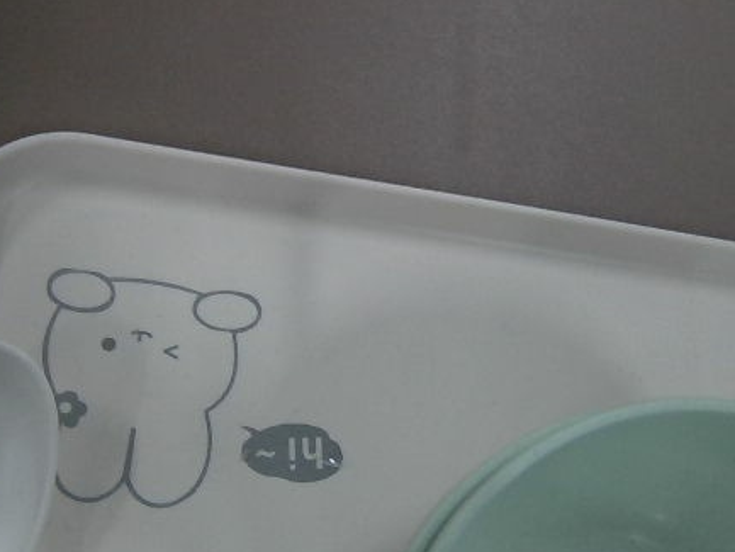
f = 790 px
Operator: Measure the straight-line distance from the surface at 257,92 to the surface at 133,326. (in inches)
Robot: About 3.2 inches.
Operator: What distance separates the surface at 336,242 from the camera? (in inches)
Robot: About 9.4 inches.
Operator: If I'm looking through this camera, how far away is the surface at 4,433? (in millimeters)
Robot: About 192 millimeters.
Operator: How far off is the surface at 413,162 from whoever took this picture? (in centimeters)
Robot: About 25.2 centimeters.
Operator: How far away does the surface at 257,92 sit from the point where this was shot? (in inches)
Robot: About 9.7 inches.
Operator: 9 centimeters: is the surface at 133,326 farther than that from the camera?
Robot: Yes.
